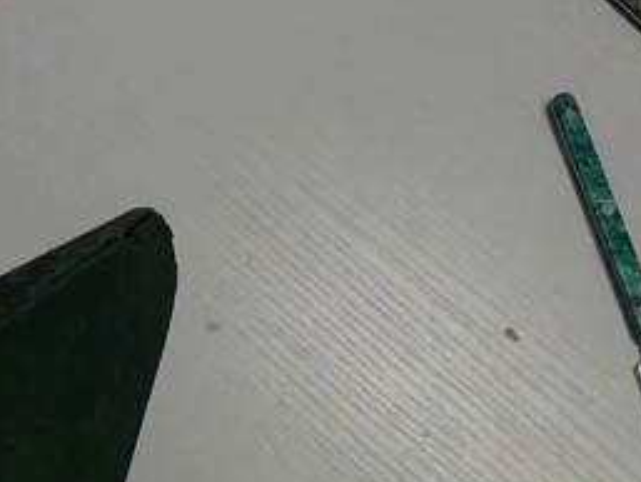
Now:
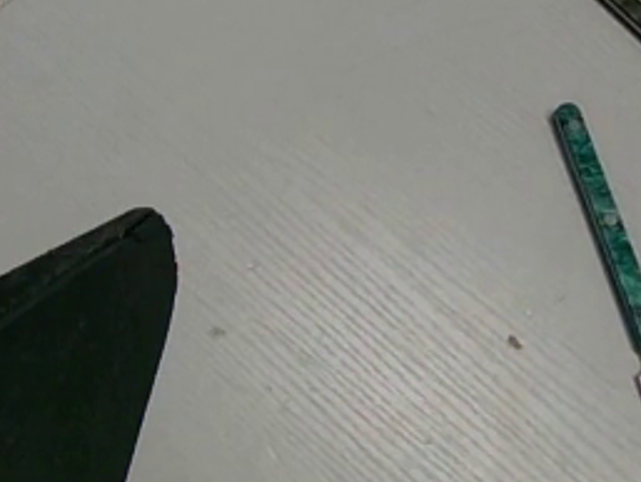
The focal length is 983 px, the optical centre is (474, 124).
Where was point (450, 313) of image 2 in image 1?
[447, 305]
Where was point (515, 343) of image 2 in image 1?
[512, 335]
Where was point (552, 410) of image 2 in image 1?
[550, 402]
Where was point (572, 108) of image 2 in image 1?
[568, 98]
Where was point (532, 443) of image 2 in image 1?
[531, 434]
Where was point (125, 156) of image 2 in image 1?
[119, 150]
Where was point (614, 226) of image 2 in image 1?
[612, 216]
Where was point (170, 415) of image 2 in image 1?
[166, 411]
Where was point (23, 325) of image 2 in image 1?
on the gripper
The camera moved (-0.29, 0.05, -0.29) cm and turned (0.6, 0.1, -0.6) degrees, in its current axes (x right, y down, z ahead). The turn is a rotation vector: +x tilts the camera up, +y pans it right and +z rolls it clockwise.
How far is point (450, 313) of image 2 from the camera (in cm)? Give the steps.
In image 1: (447, 305)
Lens distortion: small
With the camera's turn undone = (447, 305) rotated by (-0.6, -0.1, 0.6) degrees = (443, 315)
Shift in x = 443 - 450 = -7 px, too small to triangulate
Estimated depth ~ 40.9 cm
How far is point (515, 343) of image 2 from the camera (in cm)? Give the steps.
In image 1: (512, 335)
Lens distortion: small
With the camera's turn undone = (512, 335) rotated by (-0.6, -0.1, 0.6) degrees = (508, 346)
Shift in x = 508 - 515 = -7 px, too small to triangulate
Estimated depth ~ 41.1 cm
